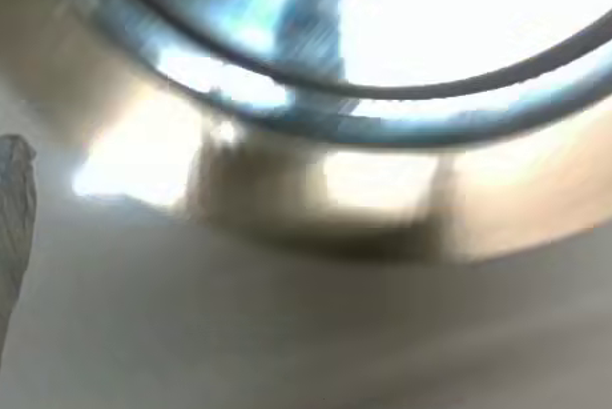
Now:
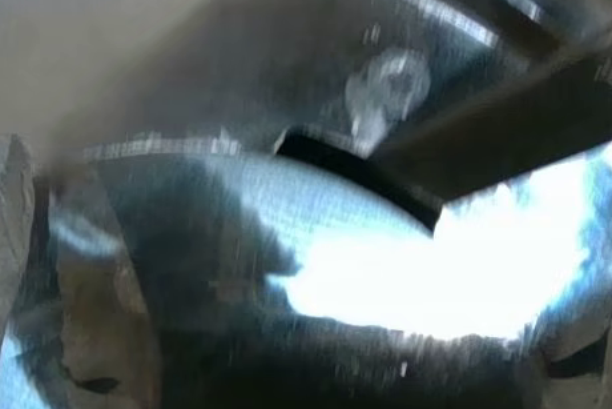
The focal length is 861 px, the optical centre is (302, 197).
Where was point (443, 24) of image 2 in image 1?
out of view
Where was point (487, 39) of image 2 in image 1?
out of view
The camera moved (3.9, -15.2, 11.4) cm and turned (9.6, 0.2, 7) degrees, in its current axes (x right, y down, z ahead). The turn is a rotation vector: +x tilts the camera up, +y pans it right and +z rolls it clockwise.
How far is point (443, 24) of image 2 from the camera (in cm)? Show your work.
Same point in image 1: out of view, so can't triangulate
Estimated depth: about 14.2 cm
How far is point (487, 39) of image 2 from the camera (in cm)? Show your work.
Same point in image 1: out of view, so can't triangulate
Estimated depth: about 14.3 cm
